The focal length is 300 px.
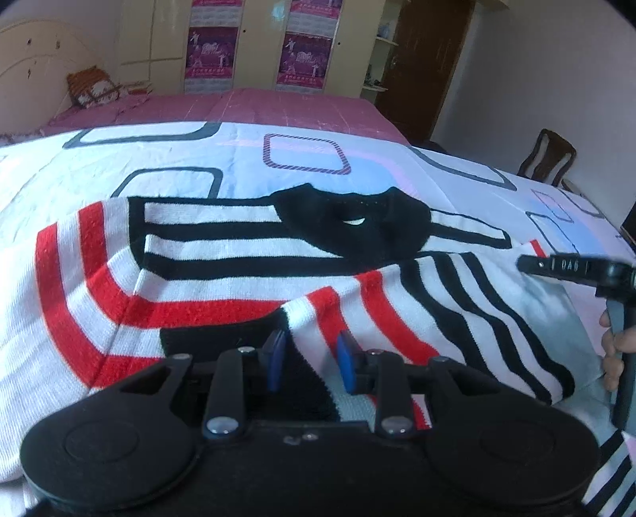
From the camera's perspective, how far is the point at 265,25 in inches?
65.09

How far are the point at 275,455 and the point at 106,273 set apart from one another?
16.8cm

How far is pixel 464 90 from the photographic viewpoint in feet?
8.20

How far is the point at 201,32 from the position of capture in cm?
157.8

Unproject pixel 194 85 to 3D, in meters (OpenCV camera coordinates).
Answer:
(-0.923, -1.469, 1.886)

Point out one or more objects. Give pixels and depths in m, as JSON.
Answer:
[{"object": "small striped sweater", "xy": [223, 255], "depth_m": 0.201}, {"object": "cushion", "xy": [94, 90], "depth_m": 1.107}, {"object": "pink bedspread", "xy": [239, 107], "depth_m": 1.210}, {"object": "patterned bedsheet", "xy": [167, 155], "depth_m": 0.300}, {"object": "dark door", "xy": [425, 68], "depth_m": 2.448}, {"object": "wooden chair", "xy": [551, 159], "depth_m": 1.626}]

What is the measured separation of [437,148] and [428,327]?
3427 mm

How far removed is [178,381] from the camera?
0.247 ft

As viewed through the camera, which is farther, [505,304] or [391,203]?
[391,203]

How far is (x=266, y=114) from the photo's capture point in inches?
46.47

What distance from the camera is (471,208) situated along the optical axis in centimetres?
34.7

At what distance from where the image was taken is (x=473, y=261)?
23.4 cm

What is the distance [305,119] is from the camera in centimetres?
120.4

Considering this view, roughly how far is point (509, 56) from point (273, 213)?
10.353 ft

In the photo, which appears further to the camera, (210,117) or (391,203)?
(210,117)

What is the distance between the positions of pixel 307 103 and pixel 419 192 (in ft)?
4.53

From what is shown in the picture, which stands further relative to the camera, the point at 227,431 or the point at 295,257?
the point at 295,257

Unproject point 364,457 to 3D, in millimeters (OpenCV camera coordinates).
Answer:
(11, 38, 50)
